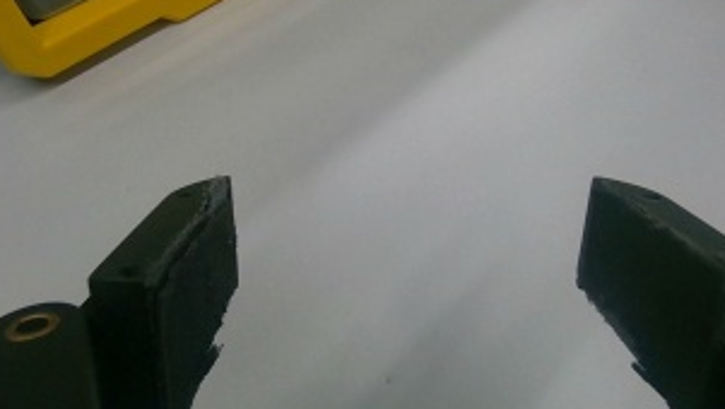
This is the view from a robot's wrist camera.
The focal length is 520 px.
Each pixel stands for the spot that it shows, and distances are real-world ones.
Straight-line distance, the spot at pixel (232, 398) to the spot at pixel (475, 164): thirteen centimetres.
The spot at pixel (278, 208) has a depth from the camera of twenty-one centimetres.
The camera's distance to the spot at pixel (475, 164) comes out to twenty-two centimetres.
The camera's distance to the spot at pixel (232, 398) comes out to seventeen centimetres.
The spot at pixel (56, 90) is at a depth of twenty-four centimetres.
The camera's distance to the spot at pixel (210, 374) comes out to eighteen centimetres.
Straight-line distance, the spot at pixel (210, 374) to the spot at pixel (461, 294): nine centimetres.
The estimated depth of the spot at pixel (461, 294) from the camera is nineteen centimetres.
